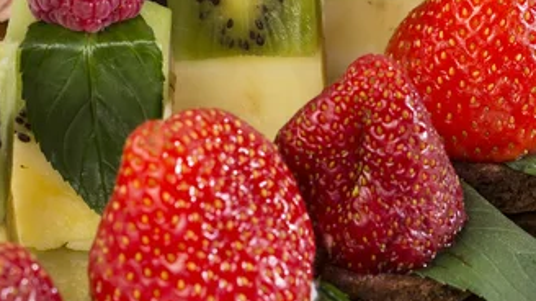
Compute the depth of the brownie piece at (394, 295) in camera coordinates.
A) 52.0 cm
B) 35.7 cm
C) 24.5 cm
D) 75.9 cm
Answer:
B
